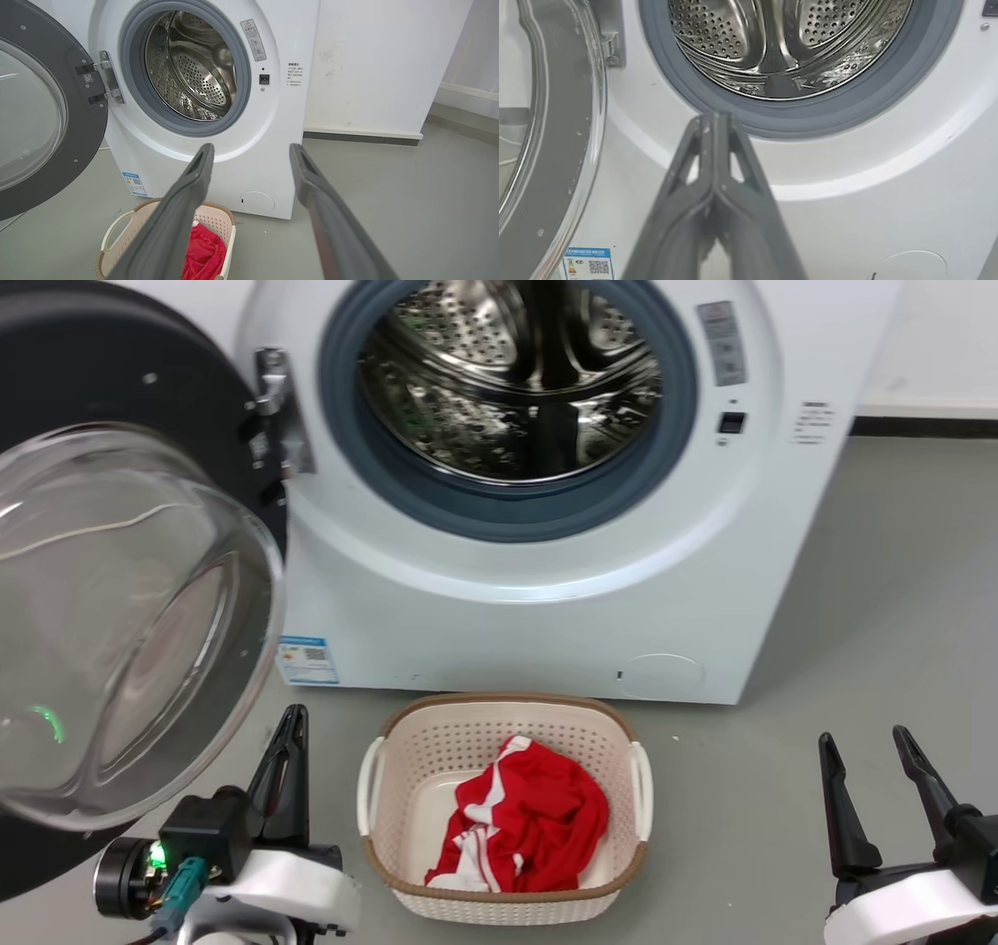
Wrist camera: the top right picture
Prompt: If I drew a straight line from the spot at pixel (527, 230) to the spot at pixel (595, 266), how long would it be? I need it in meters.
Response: 0.297 m

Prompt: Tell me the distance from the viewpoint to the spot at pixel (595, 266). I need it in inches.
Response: 24.3 in

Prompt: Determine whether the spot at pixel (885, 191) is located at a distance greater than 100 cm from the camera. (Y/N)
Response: N

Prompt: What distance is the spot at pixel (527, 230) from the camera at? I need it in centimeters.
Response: 34.4 cm

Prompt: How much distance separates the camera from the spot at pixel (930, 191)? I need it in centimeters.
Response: 57.7 cm

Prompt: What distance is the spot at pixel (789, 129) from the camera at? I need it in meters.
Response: 0.535 m

